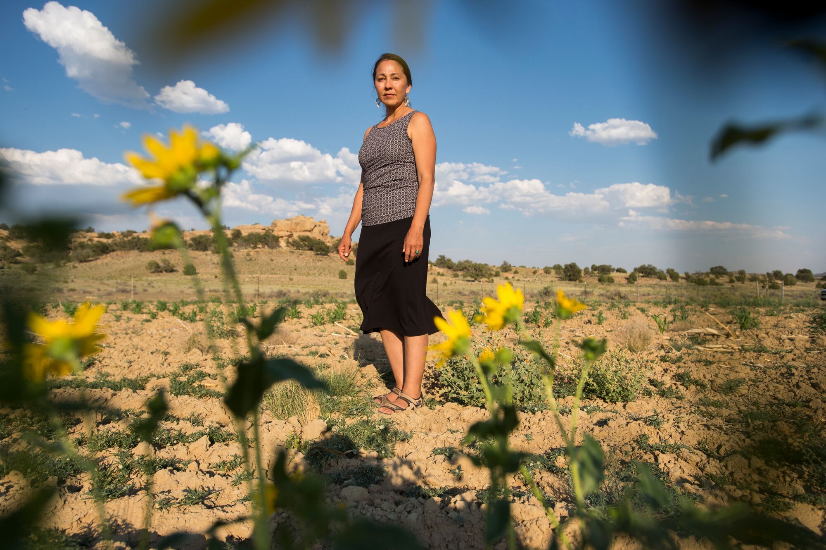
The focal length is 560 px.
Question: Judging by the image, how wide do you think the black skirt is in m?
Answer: 0.33 meters.

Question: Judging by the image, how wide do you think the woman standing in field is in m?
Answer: 0.39 meters.

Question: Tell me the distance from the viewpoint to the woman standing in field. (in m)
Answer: 2.54 meters.

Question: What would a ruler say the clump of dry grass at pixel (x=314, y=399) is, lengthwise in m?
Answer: 0.47 meters.

